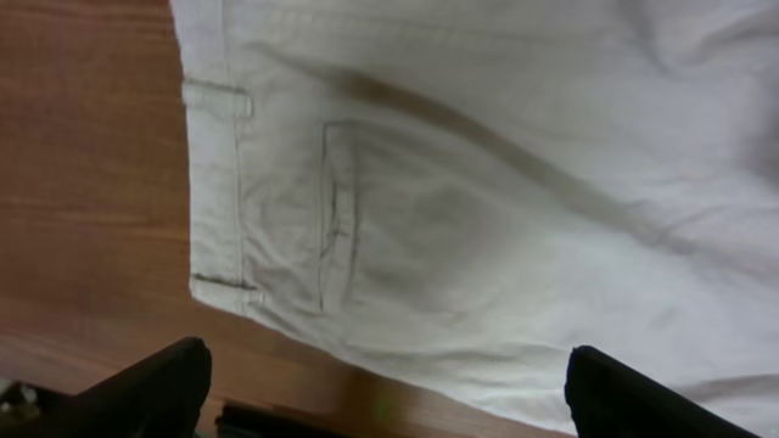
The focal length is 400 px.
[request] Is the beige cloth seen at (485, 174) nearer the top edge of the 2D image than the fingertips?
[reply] yes
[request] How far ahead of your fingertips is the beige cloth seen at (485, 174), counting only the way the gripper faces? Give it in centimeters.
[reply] 14 centimeters
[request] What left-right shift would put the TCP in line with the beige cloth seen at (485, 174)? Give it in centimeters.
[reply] 5 centimeters to the right
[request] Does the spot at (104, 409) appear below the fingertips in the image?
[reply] yes
